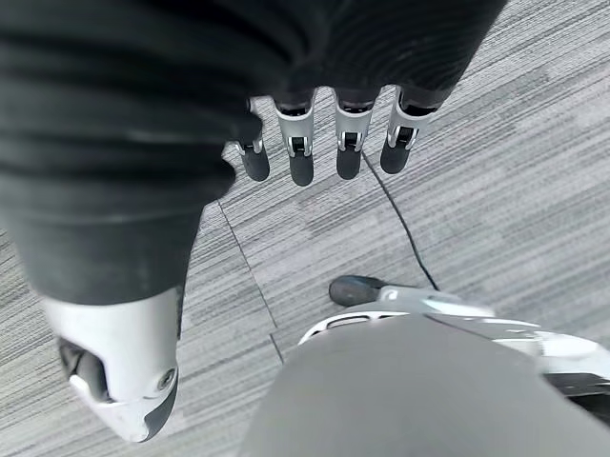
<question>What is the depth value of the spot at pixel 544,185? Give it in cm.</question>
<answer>50.9 cm from the camera.</answer>
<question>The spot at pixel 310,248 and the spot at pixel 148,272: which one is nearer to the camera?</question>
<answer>That would be the spot at pixel 148,272.</answer>
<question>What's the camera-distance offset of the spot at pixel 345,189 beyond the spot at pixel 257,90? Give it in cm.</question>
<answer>Just about 49.9 cm.</answer>
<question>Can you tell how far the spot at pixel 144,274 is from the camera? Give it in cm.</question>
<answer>Roughly 6.5 cm.</answer>
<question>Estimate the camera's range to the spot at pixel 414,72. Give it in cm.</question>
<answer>About 8.0 cm from the camera.</answer>
